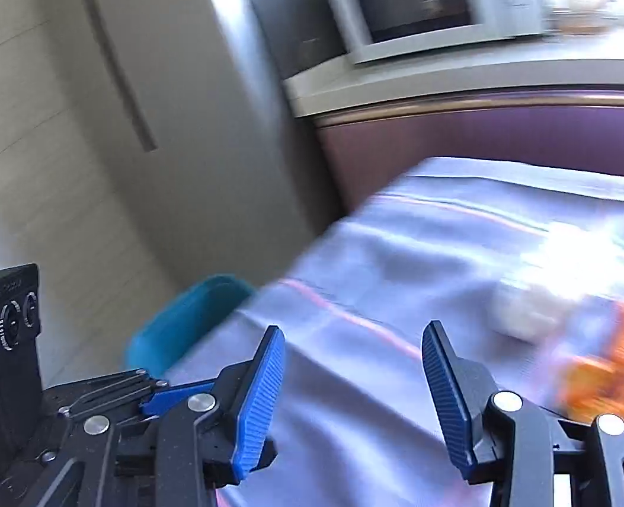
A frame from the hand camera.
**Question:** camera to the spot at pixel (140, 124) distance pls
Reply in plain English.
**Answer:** From the lens, the spot at pixel (140, 124) is about 948 millimetres away.

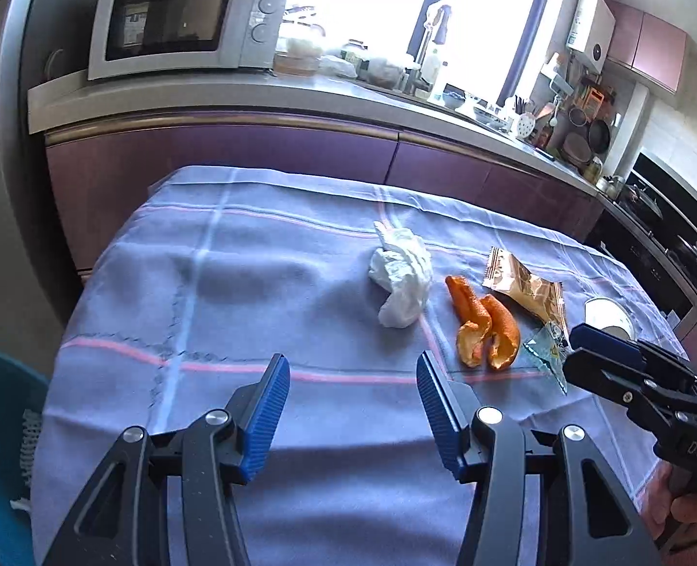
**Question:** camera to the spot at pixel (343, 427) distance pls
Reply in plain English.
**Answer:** From the lens, the spot at pixel (343, 427) is about 139 millimetres away.

